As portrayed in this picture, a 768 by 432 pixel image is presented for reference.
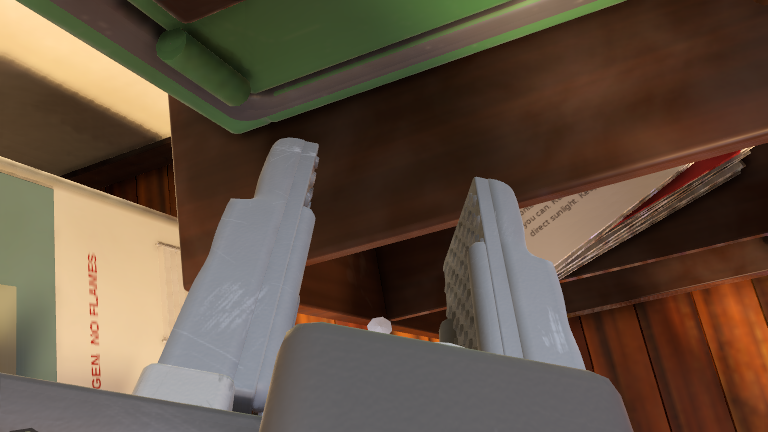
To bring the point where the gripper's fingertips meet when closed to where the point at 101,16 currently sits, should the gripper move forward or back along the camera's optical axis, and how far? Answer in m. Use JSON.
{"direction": "forward", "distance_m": 0.087}

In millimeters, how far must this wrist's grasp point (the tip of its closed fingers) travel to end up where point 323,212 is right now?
178

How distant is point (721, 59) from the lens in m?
0.28

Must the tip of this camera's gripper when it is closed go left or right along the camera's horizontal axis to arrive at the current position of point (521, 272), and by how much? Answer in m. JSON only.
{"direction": "right", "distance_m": 0.026}

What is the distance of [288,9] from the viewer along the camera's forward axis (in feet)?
0.87

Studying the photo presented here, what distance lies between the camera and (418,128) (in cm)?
32.6

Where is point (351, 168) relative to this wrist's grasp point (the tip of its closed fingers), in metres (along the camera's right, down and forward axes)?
(-0.017, -0.023, 0.176)

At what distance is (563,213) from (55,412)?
48.4 centimetres

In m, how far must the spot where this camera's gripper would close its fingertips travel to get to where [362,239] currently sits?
0.17

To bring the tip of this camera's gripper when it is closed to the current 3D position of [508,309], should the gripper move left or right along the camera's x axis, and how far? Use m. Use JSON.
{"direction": "right", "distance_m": 0.022}

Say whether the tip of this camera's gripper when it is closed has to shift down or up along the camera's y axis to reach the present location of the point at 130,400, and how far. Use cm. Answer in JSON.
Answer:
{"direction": "down", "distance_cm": 2.3}

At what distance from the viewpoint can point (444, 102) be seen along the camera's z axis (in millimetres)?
324

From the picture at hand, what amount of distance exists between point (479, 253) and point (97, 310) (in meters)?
0.64

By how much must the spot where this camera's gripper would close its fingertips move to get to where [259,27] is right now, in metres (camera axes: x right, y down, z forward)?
(-0.054, -0.079, 0.115)

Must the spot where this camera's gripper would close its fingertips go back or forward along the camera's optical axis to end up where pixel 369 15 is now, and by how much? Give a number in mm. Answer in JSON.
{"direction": "forward", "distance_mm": 120}

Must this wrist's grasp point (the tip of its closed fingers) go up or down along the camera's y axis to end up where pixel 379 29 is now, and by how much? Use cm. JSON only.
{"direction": "up", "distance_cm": 8.3}

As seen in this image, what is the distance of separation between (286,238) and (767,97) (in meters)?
0.24

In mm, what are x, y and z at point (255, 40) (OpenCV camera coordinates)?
(-57, -78, 281)

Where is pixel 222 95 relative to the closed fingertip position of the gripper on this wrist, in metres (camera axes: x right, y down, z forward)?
(-0.075, -0.054, 0.136)

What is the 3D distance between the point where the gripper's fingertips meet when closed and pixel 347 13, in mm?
145
